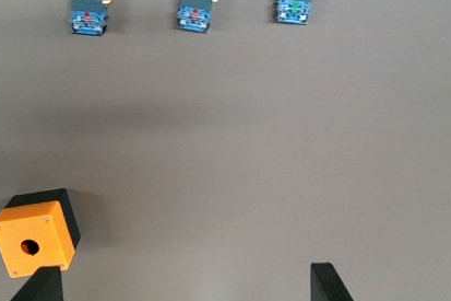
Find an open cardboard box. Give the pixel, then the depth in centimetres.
Not visible
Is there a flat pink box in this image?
No
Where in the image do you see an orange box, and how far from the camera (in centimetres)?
[33, 238], 48.6 centimeters
